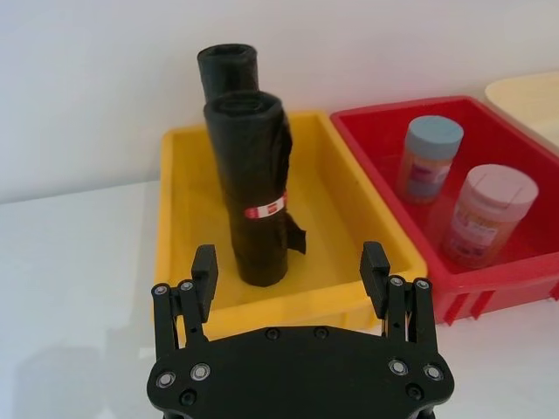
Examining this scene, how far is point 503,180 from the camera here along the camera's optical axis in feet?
0.887

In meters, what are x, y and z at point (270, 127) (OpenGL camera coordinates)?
(-0.005, 0.049, -0.200)

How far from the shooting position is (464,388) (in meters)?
0.232

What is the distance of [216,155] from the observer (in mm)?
221

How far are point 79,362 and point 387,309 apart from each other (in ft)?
0.787

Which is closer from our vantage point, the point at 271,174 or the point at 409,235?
the point at 271,174

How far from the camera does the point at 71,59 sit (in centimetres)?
31.1

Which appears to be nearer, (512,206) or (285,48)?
(512,206)

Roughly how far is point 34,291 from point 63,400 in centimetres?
11.4

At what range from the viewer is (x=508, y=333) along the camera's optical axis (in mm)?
257

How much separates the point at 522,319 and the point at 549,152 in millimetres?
166

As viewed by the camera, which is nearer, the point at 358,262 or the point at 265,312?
the point at 265,312

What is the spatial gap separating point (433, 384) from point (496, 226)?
21.2 cm

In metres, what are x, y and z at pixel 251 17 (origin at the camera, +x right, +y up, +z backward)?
(-0.026, 0.186, -0.327)

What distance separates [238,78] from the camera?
0.881 feet

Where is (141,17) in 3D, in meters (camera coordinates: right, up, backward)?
(-0.122, 0.171, -0.302)

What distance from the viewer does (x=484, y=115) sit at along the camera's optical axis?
1.247 feet

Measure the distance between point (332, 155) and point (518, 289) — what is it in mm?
197

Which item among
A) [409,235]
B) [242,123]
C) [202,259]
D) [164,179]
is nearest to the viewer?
[202,259]

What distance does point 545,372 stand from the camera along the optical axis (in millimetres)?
239

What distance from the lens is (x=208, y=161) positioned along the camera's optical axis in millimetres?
396

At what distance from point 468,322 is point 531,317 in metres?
0.049

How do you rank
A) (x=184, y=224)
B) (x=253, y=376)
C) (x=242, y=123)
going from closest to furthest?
(x=253, y=376), (x=242, y=123), (x=184, y=224)
